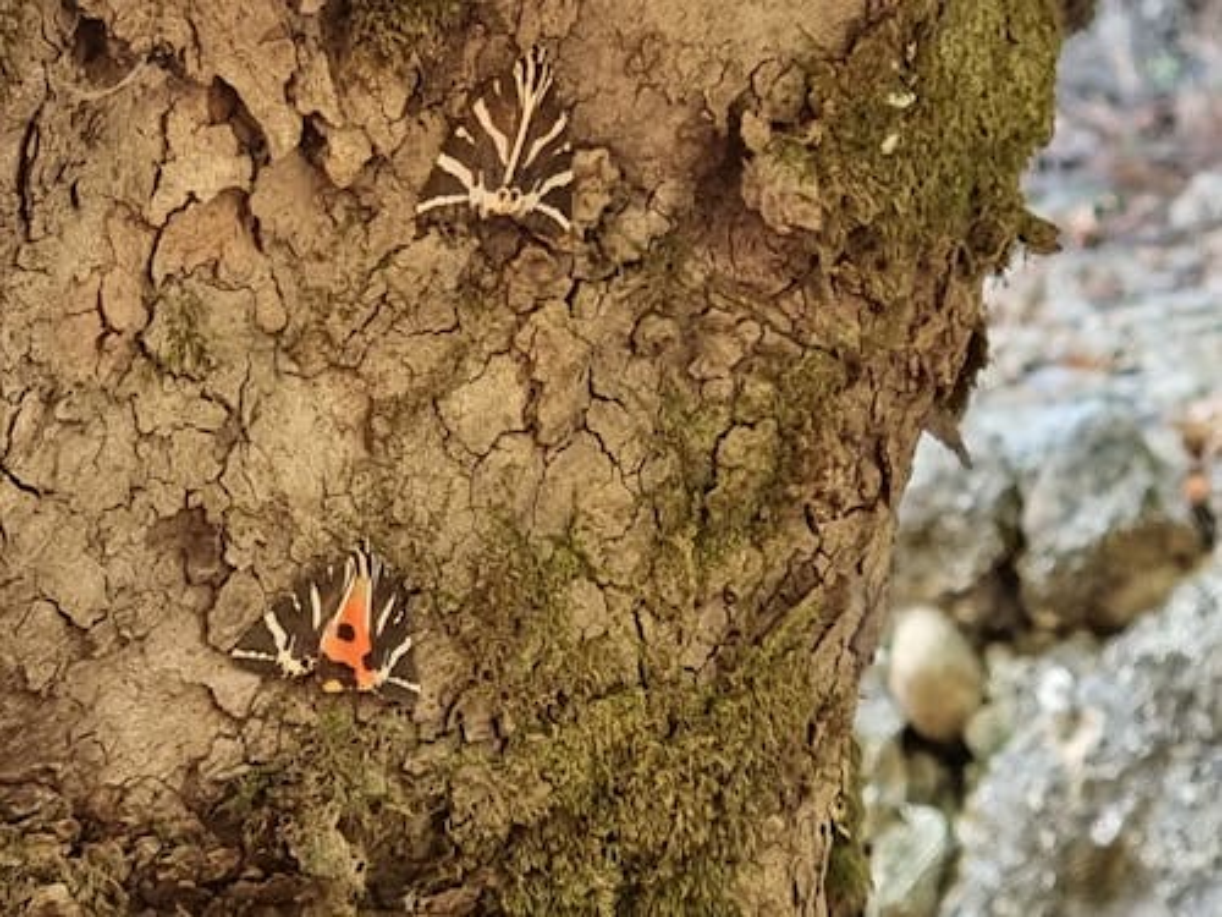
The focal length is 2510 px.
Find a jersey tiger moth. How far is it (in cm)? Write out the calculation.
Pixel: (338, 632)
Endpoints: (238, 641), (409, 627)
Size in pixels = √((409 - 238)² + (641 - 627)²) = 172 px
Physical size ≈ 3.4 cm
Distance from the camera = focal length × physical size / size in pixels = 2510 × 3.4 / 172 = 49.6 cm
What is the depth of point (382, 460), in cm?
50.2
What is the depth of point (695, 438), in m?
0.524
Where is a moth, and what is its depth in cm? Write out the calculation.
Pixel: (509, 155)
Endpoints: (485, 218), (546, 52)
Size in pixels = √((546 - 485)² + (218 - 52)²) = 177 px
Physical size ≈ 3.5 cm
Distance from the camera = focal length × physical size / size in pixels = 2510 × 3.5 / 177 = 49.6 cm
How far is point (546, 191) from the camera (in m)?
0.500
